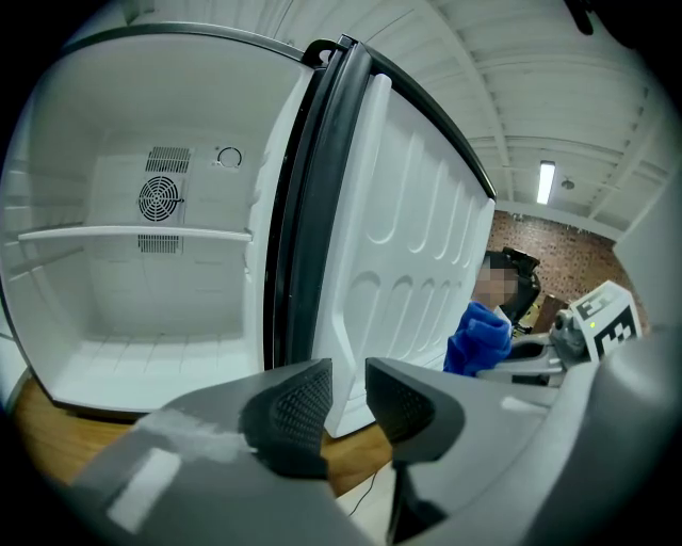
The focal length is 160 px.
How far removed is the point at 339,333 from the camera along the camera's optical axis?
12.6 centimetres

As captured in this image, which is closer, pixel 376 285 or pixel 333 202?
pixel 333 202

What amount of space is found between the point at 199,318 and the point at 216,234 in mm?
268

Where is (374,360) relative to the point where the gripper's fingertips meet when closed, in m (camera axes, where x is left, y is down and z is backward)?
(-0.010, 0.003, 0.009)

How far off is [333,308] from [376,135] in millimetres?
142

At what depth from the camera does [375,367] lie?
95mm

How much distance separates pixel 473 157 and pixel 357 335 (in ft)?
1.041

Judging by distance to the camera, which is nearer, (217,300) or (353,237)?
(353,237)

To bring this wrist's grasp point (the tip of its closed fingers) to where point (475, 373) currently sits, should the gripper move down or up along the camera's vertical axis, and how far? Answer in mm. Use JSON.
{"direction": "down", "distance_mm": 54}

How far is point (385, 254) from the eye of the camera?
16.6 centimetres

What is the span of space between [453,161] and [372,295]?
0.747 feet

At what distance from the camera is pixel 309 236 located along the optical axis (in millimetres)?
112

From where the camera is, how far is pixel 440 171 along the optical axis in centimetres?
17.2

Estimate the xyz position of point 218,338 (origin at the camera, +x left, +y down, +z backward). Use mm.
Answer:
(251, 119, -255)

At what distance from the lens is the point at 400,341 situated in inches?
9.51

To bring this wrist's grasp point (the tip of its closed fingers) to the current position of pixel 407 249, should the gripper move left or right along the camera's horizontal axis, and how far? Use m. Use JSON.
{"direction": "right", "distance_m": 0.063}

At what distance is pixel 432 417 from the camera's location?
4.7cm

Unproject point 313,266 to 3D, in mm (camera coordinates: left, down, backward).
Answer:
(25, -9, -121)

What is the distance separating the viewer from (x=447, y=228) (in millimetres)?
215

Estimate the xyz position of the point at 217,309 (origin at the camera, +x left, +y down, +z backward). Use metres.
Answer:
(0.283, 0.070, -0.293)

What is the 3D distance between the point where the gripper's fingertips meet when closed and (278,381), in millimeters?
59

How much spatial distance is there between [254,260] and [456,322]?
40.9cm

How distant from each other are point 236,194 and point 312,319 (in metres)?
0.288

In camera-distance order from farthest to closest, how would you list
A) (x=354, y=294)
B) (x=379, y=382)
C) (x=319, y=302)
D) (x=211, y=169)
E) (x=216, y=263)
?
(x=216, y=263), (x=211, y=169), (x=354, y=294), (x=319, y=302), (x=379, y=382)

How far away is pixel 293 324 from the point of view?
0.425ft

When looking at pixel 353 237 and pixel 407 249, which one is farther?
pixel 407 249

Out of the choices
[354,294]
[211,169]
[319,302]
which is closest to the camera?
[319,302]
